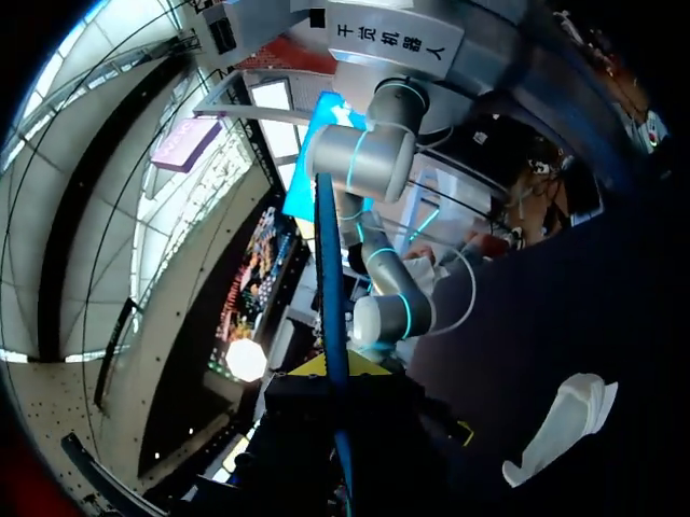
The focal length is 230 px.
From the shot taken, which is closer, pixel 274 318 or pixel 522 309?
pixel 522 309

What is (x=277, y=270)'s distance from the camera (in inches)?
247.55

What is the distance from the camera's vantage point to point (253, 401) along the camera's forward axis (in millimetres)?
5229

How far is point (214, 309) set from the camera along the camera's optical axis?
5179 mm

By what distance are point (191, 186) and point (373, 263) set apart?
17.529 ft

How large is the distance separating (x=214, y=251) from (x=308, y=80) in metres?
4.714

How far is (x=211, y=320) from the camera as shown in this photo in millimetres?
5090

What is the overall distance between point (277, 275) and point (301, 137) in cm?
408.8

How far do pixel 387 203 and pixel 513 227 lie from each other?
66.73 inches

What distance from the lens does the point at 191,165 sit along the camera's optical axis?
160.2 centimetres

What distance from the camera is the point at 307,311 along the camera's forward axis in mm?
6716

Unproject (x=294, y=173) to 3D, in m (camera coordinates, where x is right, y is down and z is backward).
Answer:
(-0.369, -0.685, -1.624)

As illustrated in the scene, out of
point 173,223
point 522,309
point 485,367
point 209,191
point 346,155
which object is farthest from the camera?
point 209,191

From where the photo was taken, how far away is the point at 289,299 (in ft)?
21.430

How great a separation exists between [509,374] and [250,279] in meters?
6.271

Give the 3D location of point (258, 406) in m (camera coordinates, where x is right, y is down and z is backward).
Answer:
(-2.454, 4.134, -5.319)

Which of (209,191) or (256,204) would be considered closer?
(209,191)

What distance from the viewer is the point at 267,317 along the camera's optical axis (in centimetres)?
593.7

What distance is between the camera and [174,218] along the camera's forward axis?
4.081 metres

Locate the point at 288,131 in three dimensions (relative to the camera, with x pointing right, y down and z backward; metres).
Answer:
(-0.832, -2.000, -2.981)

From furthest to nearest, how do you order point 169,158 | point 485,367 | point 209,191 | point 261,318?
point 261,318 > point 209,191 > point 169,158 > point 485,367

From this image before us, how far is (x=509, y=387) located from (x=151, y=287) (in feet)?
19.819

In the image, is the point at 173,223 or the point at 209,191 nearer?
the point at 173,223
